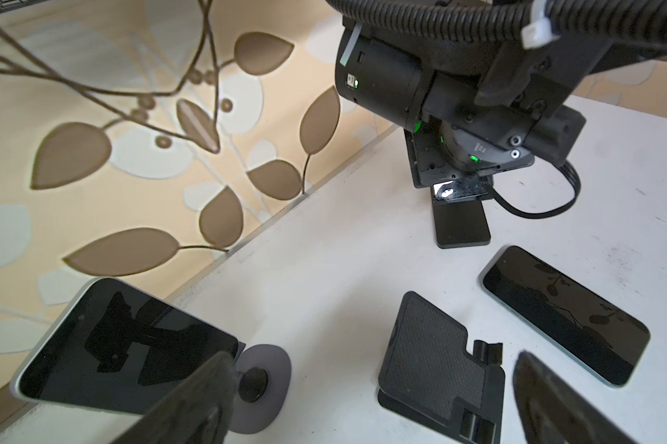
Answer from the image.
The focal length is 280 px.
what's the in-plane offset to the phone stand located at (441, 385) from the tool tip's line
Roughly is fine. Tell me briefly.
Roughly 50 millimeters right and 114 millimeters down.

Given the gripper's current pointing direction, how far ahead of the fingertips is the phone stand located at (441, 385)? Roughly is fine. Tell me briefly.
Around 67 millimeters forward.

